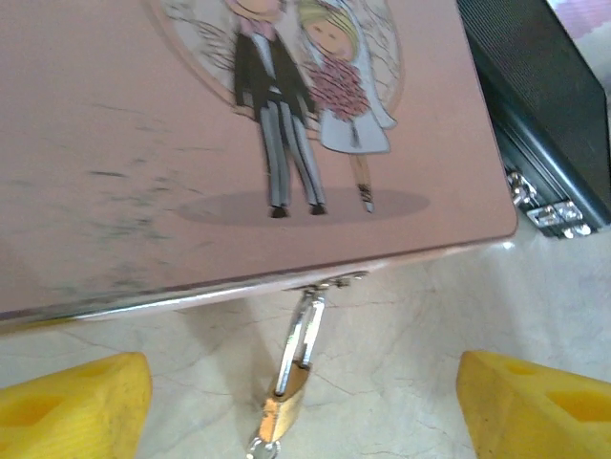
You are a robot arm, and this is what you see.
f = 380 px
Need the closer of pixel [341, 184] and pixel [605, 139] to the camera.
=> pixel [341, 184]
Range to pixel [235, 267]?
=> roughly 10.0 cm
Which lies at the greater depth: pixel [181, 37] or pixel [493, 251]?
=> pixel [493, 251]
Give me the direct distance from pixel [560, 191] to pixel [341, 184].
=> roughly 30.2 cm
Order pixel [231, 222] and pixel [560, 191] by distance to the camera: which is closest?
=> pixel [231, 222]
